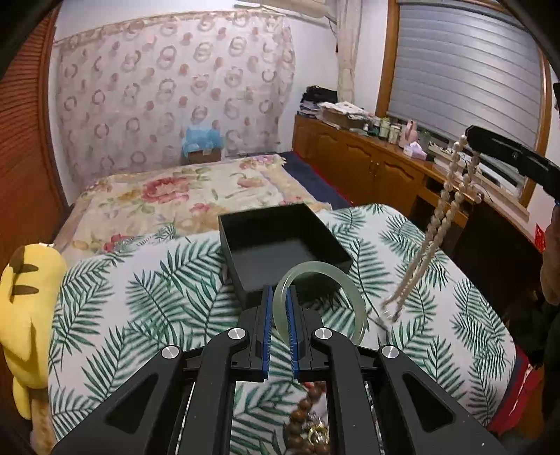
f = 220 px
Find the distance between the point at column 247, row 65 and the camera.
4.9ft
How far back from the lens is the point at column 396, row 353?
0.2ft
The point at column 167, row 97 or the point at column 402, row 238, which one's closer?
the point at column 402, row 238
How far apart, point to point, are the point at column 423, row 140 and the point at column 398, row 232?
4.6ft
How far into the scene is the point at column 423, row 140, counting from the camera?
4.1ft
